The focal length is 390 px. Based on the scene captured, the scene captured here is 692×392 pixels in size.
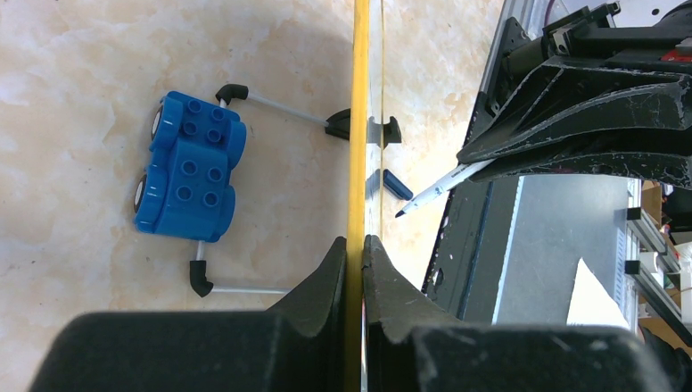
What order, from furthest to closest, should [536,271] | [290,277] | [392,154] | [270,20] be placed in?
1. [536,271]
2. [392,154]
3. [270,20]
4. [290,277]

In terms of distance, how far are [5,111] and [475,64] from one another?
0.503 meters

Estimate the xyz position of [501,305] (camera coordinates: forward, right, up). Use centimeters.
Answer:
(47.2, 19.4, -13.6)

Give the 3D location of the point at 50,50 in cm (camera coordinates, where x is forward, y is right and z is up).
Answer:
(23.4, -17.8, 8.8)

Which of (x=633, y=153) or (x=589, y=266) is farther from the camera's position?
(x=589, y=266)

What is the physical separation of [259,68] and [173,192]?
0.141 meters

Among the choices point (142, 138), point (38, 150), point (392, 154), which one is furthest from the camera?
point (392, 154)

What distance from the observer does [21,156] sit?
0.219 meters

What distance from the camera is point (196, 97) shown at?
28.4 centimetres

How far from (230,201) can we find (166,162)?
0.048 meters

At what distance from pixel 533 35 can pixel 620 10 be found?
0.244m

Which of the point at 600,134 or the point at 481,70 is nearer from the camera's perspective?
the point at 600,134

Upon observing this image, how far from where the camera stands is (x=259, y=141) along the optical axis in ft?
1.020

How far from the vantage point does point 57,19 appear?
239 millimetres

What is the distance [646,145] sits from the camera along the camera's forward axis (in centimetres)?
18.6

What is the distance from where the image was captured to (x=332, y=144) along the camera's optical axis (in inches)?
13.98

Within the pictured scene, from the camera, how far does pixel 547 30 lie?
49.8 centimetres

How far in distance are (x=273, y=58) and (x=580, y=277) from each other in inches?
23.03

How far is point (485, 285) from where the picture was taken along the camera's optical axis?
0.459m

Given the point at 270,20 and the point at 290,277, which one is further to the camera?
the point at 270,20

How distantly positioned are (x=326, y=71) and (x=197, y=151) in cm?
16.4

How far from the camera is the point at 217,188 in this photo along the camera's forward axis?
0.810 feet

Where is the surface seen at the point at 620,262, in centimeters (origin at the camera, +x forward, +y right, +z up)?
(73.3, 53.7, -13.1)
